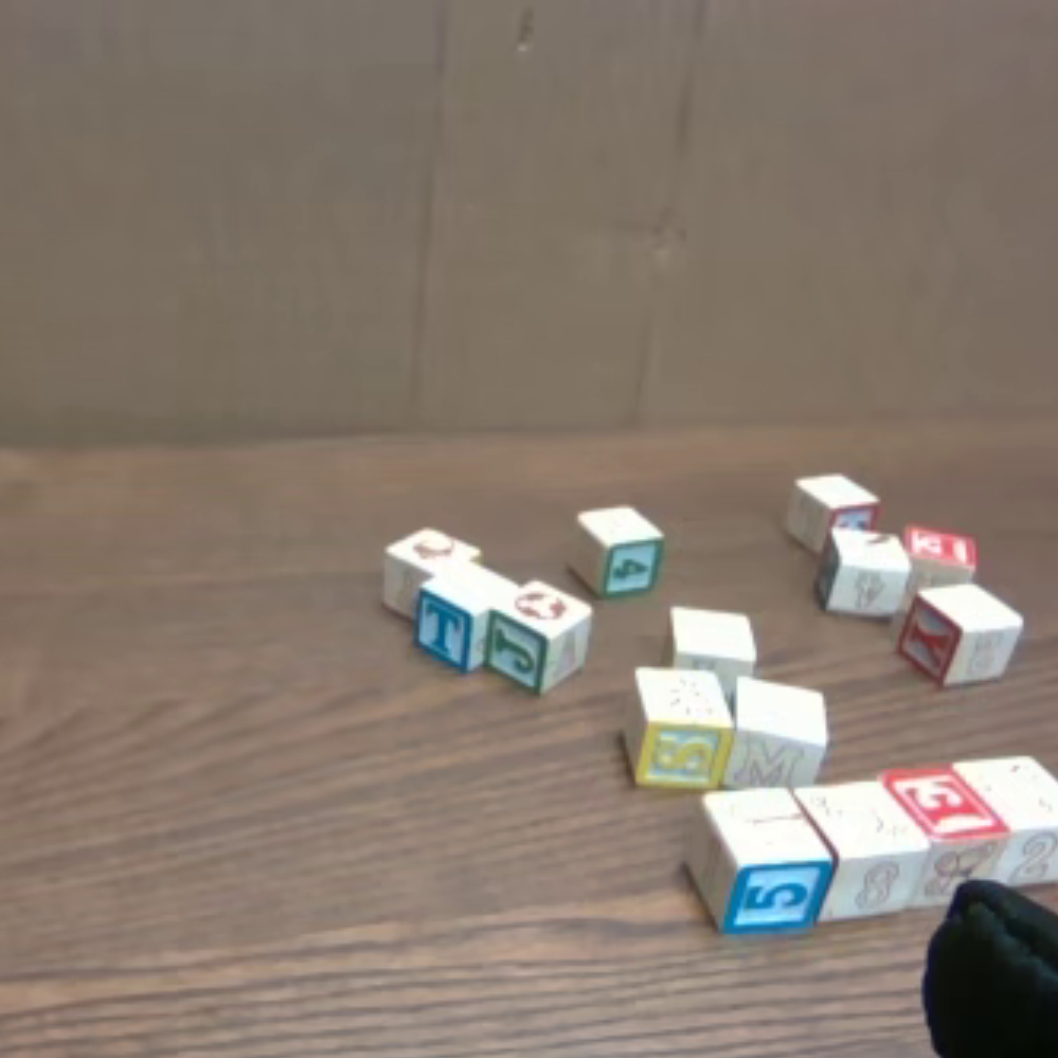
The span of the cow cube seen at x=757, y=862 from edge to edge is forty-two millimetres.
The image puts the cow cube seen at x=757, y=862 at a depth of two hundred ninety-nine millimetres.
